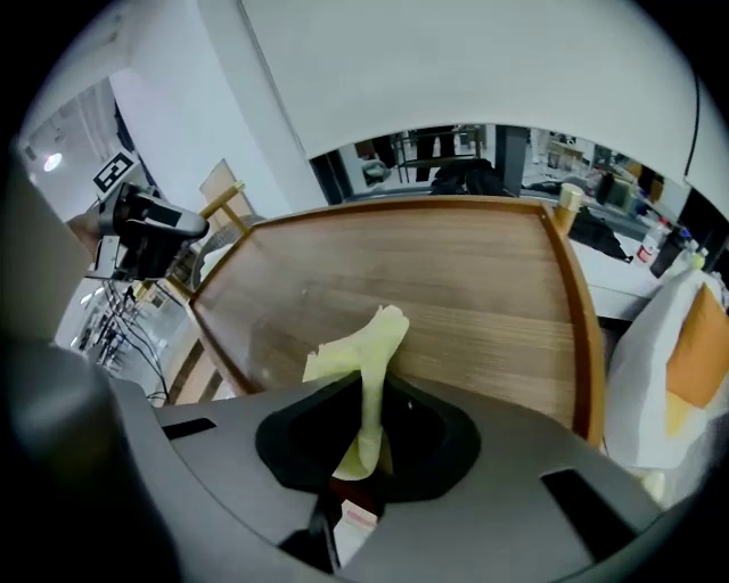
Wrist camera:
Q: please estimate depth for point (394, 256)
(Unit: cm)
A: 17.8 centimetres
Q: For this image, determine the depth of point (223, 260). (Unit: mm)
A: 369 millimetres
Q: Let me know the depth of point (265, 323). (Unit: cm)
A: 18.2 centimetres
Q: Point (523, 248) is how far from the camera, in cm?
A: 13.0 centimetres
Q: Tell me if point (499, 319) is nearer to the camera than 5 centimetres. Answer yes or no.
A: No
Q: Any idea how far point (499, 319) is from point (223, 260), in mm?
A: 559 millimetres
